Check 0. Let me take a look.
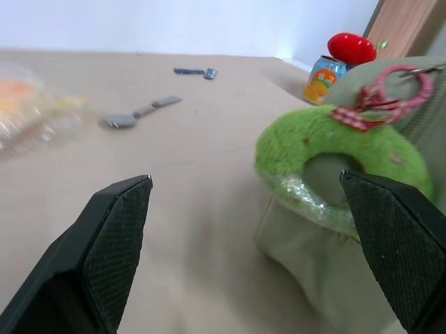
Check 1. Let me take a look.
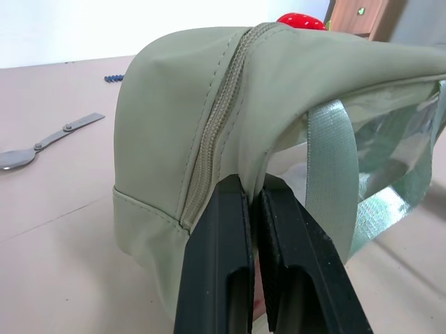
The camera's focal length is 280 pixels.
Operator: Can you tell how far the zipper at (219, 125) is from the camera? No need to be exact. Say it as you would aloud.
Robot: One hundred six millimetres.
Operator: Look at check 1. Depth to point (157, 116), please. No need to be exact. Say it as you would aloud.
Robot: One hundred twenty-four millimetres.
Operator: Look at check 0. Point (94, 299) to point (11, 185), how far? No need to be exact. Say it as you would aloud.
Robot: Two hundred one millimetres.
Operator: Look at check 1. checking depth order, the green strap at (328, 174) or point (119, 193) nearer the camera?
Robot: The green strap at (328, 174).
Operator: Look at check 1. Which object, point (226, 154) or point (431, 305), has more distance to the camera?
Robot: Point (431, 305).
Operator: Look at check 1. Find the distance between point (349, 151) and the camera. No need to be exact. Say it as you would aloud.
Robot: Ninety-eight millimetres.
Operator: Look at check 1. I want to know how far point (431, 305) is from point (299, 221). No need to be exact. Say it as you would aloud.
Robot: Two hundred twenty-six millimetres.
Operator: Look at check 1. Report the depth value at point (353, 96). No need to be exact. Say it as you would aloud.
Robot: One hundred four millimetres.
